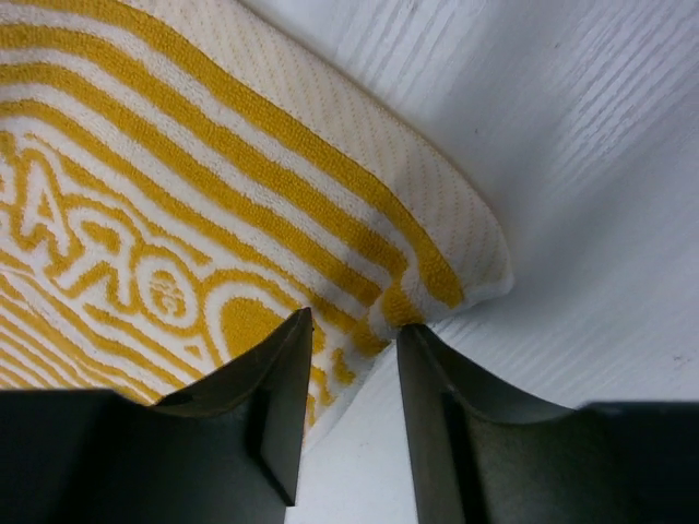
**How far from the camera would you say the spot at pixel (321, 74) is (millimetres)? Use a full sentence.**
The spot at pixel (321, 74) sits 111 mm from the camera.

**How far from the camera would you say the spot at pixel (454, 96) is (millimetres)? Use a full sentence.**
The spot at pixel (454, 96) sits 108 mm from the camera.

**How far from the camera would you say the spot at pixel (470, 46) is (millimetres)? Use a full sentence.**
The spot at pixel (470, 46) sits 101 mm from the camera.

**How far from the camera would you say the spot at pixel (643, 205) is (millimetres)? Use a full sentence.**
The spot at pixel (643, 205) sits 107 mm from the camera.

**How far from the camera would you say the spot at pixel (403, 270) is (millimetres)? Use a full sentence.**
The spot at pixel (403, 270) sits 128 mm from the camera.

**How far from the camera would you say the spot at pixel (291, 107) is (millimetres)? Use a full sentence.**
The spot at pixel (291, 107) sits 117 mm from the camera.

